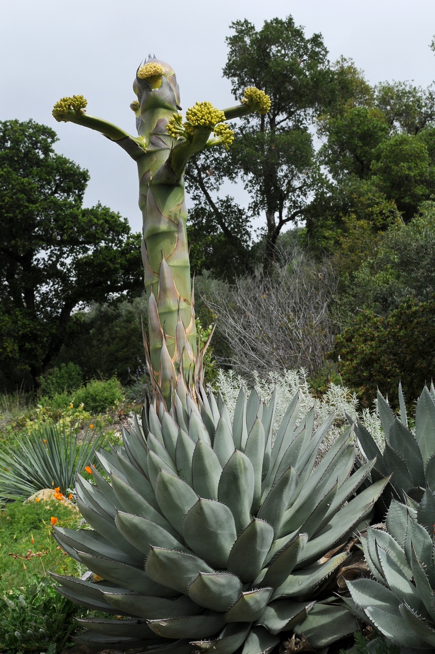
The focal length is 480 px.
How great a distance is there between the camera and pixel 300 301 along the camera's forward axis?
1234 centimetres

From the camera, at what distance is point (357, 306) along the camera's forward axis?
452 inches

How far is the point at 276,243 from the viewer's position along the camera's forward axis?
17.9 meters

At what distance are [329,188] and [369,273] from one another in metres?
6.95

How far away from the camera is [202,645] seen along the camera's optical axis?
1589 mm

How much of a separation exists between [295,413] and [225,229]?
1637 centimetres

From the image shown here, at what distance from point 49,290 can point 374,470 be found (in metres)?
17.3

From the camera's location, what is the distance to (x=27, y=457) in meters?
6.16

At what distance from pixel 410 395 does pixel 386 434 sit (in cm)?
492

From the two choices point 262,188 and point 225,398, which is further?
point 262,188

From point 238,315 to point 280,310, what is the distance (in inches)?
49.9

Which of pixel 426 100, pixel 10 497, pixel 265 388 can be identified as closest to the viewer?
pixel 10 497

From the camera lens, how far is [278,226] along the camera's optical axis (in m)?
18.5

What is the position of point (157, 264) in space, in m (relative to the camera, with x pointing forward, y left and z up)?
(2.20, 0.27, 0.29)

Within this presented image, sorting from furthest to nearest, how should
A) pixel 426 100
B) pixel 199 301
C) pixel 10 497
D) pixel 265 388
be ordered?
pixel 426 100 → pixel 199 301 → pixel 265 388 → pixel 10 497

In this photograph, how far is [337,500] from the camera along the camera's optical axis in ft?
6.59

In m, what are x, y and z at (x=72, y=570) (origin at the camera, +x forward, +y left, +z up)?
(3.28, 0.99, -1.65)

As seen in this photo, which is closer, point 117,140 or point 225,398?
point 117,140

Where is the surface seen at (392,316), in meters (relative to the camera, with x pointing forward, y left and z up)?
(7.14, -2.58, 0.15)

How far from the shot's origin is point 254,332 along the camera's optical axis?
444 inches

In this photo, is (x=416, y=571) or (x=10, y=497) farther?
(x=10, y=497)

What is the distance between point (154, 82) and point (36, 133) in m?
17.3

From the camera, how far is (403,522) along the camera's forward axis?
1.78 meters
